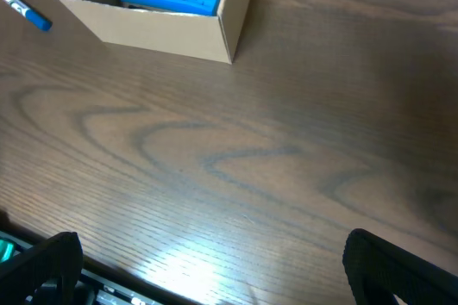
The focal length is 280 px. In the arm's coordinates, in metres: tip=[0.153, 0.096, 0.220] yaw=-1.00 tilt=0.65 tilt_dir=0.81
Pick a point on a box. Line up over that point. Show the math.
Box: at (197, 36)
Spot straight below the gripper: (247, 219)
Error right in the picture ≈ -0.046 m
Error up in the picture ≈ 0.195 m
Picture right, in the arm's axes = (cos(yaw), sin(yaw)) = (cos(-1.00), sin(-1.00)) = (0.540, -0.841)
Picture up, in the arm's axes = (-sin(yaw), cos(yaw)) = (0.841, 0.540)
Move = error right × picture right + error up × picture up = -0.046 × (0.540, -0.841) + 0.195 × (0.841, 0.540) = (0.139, 0.144) m
Goal = tip + move = (0.153, 0.096) + (0.139, 0.144) = (0.292, 0.240) m
Distance to move = √(0.139² + 0.144²) = 0.200 m
Already lined up (within 0.02 m)? 0.200 ≥ 0.02, so no
